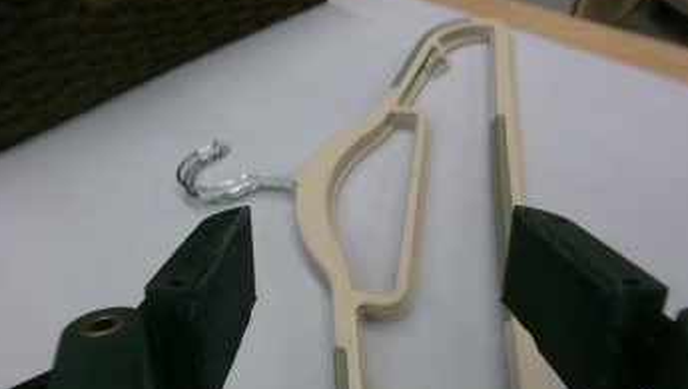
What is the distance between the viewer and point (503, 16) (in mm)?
449

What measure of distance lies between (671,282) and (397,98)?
197 mm

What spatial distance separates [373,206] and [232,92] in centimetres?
17.1

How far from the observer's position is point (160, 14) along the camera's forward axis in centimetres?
35.1

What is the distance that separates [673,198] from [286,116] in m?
0.251

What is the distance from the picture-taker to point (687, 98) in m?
0.304

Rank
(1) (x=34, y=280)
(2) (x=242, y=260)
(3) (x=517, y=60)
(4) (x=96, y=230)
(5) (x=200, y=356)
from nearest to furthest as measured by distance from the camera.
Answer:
(5) (x=200, y=356)
(2) (x=242, y=260)
(1) (x=34, y=280)
(4) (x=96, y=230)
(3) (x=517, y=60)

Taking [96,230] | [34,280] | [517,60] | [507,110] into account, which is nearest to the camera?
[34,280]

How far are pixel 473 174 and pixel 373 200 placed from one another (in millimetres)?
65

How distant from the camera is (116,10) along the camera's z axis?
0.327 metres

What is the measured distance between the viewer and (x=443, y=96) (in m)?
0.329

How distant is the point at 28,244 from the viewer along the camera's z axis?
10.12 inches

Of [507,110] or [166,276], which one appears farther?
[507,110]

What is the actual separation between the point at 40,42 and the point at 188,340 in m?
0.325

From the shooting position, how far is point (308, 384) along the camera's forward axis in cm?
18.8

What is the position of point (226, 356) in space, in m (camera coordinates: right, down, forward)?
(-0.023, 0.032, 0.083)

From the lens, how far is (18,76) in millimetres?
304

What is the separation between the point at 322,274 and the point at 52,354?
5.38 inches

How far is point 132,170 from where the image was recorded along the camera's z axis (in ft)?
0.974

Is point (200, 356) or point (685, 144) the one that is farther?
point (685, 144)

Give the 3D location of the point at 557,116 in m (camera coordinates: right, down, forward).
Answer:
(0.148, -0.054, 0.302)

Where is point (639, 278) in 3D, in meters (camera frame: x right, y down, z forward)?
(0.049, 0.014, 0.072)

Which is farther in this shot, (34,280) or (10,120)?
(10,120)
